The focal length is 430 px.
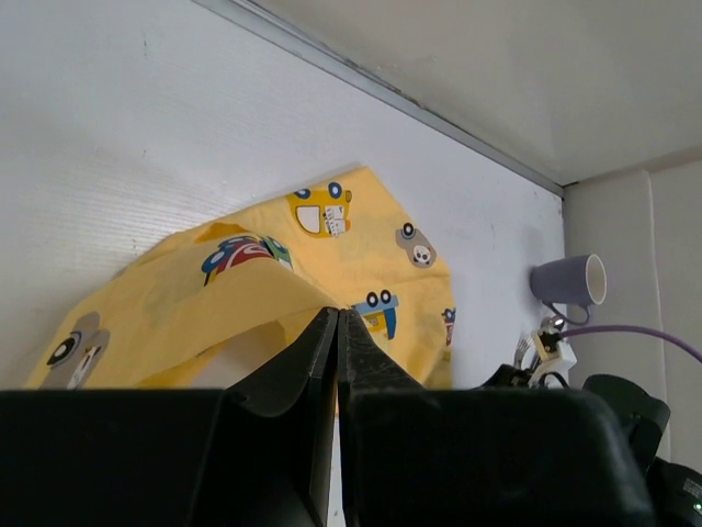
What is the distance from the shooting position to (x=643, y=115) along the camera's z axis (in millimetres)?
648

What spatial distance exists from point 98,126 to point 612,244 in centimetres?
89.2

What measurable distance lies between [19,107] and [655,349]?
0.958 m

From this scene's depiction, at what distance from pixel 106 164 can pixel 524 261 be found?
2.151 feet

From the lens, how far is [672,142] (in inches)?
28.83

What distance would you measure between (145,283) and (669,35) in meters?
0.604

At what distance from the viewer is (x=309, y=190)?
1.510ft

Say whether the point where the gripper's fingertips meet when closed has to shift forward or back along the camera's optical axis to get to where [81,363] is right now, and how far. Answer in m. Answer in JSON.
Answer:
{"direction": "forward", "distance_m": 0.117}

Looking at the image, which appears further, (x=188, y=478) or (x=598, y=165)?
(x=598, y=165)

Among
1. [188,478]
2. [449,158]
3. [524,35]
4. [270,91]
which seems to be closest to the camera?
[188,478]

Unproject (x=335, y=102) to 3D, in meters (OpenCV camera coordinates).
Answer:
(-0.022, -0.196, 0.501)

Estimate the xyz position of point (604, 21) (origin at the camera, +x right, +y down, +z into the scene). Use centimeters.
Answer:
(27.3, -27.0, 46.1)

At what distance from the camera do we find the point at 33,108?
310mm

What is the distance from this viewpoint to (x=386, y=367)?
9.0cm

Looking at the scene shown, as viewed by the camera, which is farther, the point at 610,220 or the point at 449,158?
the point at 610,220

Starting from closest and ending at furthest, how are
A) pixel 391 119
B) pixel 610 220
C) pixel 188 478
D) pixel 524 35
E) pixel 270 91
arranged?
pixel 188 478 < pixel 270 91 < pixel 524 35 < pixel 391 119 < pixel 610 220

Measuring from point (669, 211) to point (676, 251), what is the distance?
79 millimetres

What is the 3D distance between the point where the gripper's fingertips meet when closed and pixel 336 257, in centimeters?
32.9

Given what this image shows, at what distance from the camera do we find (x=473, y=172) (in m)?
0.676

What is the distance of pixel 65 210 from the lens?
316mm

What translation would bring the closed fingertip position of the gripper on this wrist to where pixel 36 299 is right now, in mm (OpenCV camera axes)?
(-218, 5, 150)

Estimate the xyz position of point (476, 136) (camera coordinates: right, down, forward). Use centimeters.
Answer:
(20.1, -21.8, 70.2)

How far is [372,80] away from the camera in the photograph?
0.549 metres

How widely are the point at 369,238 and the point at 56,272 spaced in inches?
12.32

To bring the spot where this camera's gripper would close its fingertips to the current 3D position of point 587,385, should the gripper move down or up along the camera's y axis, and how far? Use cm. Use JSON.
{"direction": "down", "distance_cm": 9.6}

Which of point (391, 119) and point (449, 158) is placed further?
point (449, 158)

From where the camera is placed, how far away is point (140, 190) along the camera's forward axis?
35.1cm
